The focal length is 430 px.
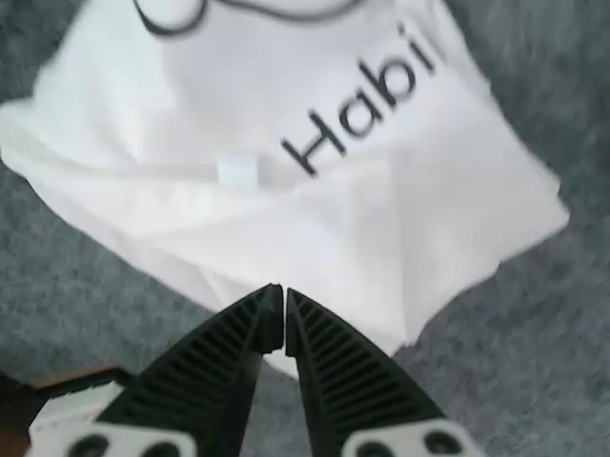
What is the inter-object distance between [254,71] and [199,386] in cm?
11.2

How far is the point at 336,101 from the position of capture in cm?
15.8

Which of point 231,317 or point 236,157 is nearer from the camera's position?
point 231,317

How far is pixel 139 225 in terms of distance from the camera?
187 millimetres

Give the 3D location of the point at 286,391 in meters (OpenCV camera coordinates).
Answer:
(-0.016, 0.094, 0.247)

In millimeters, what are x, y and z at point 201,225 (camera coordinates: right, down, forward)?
(-48, -2, 185)

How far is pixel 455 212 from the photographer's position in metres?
0.170

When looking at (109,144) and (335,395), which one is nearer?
(335,395)

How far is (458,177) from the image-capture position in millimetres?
163

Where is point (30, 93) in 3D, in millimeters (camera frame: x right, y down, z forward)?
(-114, -54, 173)

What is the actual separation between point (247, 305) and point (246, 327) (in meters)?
0.011

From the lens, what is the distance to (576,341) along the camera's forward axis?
22.1 cm

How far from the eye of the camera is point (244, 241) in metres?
0.188

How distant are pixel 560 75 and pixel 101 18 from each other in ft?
0.557

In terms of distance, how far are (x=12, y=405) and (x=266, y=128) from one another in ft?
0.791

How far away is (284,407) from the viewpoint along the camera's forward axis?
0.254m

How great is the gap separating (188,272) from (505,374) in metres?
0.176

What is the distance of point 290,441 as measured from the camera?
0.268m

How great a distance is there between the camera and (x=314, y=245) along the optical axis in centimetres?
18.6

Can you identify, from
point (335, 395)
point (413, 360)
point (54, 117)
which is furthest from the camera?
point (413, 360)

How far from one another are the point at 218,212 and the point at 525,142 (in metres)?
0.128

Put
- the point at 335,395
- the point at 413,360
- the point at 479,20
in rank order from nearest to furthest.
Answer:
1. the point at 335,395
2. the point at 479,20
3. the point at 413,360

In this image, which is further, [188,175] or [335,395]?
[188,175]
